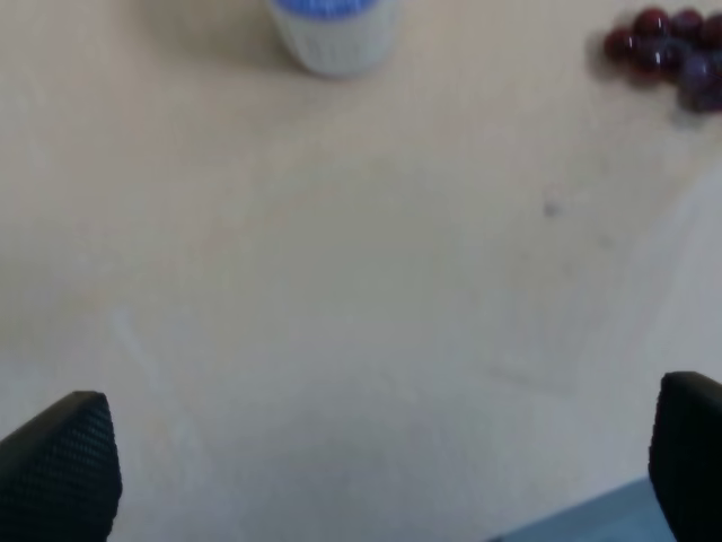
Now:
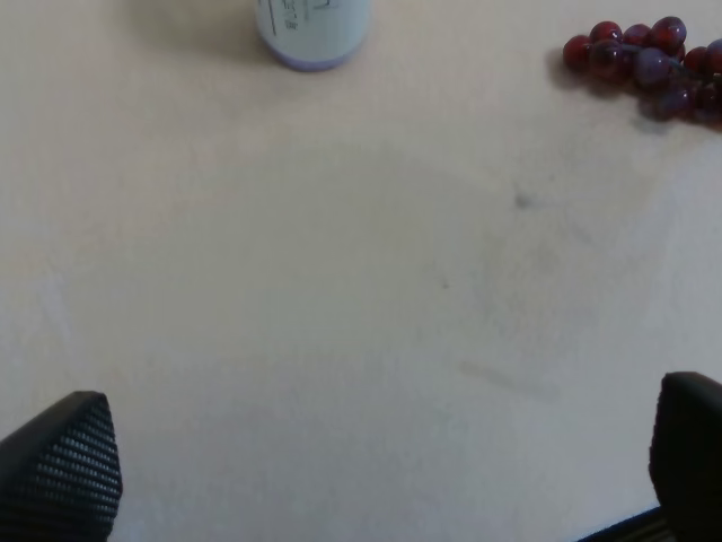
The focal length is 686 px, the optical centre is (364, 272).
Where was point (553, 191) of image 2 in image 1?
[582, 199]
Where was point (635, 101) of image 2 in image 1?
[674, 90]
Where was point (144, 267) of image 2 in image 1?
[201, 298]
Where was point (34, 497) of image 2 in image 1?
on the gripper
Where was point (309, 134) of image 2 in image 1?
[342, 151]
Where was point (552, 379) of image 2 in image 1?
[568, 383]
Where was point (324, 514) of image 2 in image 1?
[375, 501]
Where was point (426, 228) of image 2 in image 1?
[458, 245]
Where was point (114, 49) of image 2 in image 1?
[134, 62]
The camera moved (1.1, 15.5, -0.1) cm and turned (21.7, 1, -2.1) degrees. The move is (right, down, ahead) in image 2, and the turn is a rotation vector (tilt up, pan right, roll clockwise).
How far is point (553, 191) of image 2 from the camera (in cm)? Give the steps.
In image 1: (582, 199)
Lens distortion: small
Without the rotation = (582, 199) rotated by (-21.7, -1, 2.1) degrees = (574, 472)
Disparity in y = 472 − 191 = 281 px
Pixels from centre = 472 − 272 = 200 px
Depth = (focal length × move down − pixels from centre × move ahead) / disparity = (686 × 15.5 − 200 × (-0.1)) / 281 = (10633 − (-20)) / 281 = 10653 / 281 = 37.9 cm
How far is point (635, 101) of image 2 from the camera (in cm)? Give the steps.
In image 1: (674, 90)
Lens distortion: small
Without the rotation = (674, 90) rotated by (-21.7, -1, 2.1) degrees = (654, 366)
Disparity in y = 366 − 101 = 265 px
Pixels from centre = 366 − 272 = 94 px
Depth = (focal length × move down − pixels from centre × move ahead) / disparity = (686 × 15.5 − 94 × (-0.1)) / 265 = (10633 − (-9.4)) / 265 = 10642.4 / 265 = 40.2 cm
